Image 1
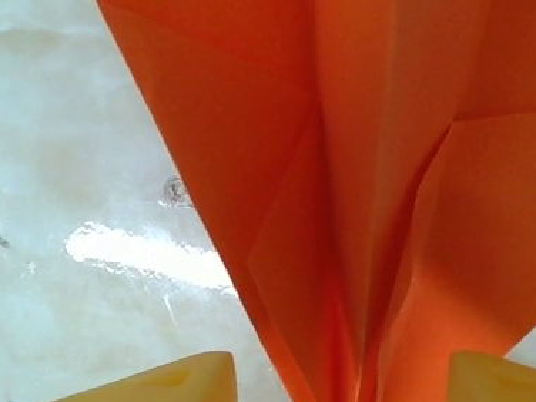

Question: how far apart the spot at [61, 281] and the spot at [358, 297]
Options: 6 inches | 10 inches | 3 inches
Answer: 3 inches

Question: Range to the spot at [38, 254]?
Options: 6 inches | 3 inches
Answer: 6 inches

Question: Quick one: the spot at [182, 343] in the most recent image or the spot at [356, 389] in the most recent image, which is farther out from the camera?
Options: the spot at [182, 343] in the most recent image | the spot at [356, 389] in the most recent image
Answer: the spot at [182, 343] in the most recent image

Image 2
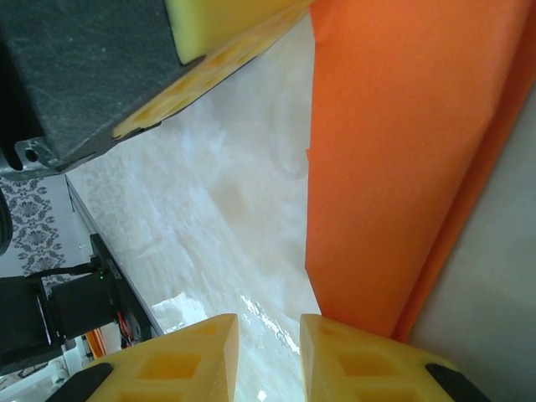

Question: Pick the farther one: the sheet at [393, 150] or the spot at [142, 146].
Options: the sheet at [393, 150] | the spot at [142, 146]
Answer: the spot at [142, 146]

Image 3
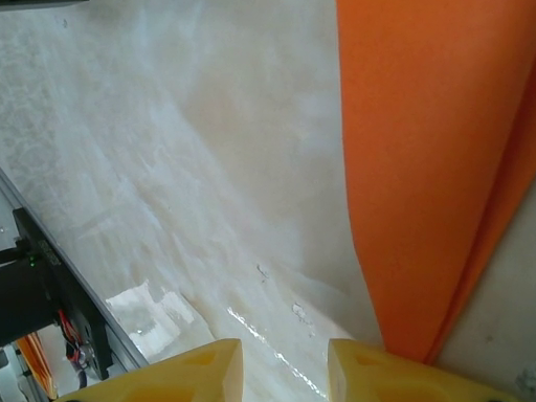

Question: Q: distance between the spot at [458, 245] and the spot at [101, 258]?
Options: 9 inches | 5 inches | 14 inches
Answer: 9 inches

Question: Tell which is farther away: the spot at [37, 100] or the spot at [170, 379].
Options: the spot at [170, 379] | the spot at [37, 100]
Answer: the spot at [37, 100]

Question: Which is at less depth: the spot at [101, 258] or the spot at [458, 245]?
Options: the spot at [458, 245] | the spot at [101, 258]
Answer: the spot at [458, 245]

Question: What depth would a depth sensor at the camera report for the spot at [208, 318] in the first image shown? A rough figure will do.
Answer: 5 inches

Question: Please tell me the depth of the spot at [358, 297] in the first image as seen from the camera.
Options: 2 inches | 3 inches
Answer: 3 inches

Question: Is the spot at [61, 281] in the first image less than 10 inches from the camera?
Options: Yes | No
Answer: Yes

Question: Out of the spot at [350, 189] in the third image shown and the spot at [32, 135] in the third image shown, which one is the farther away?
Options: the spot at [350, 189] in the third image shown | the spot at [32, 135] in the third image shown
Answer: the spot at [32, 135] in the third image shown

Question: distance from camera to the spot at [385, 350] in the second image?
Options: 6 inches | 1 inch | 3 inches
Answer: 3 inches

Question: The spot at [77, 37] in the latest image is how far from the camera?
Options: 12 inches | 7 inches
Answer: 7 inches

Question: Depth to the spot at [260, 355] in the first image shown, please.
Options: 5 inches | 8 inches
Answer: 5 inches

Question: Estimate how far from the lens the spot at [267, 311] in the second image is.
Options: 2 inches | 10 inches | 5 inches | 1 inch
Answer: 5 inches

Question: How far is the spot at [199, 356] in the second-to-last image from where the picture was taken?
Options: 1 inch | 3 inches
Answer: 3 inches

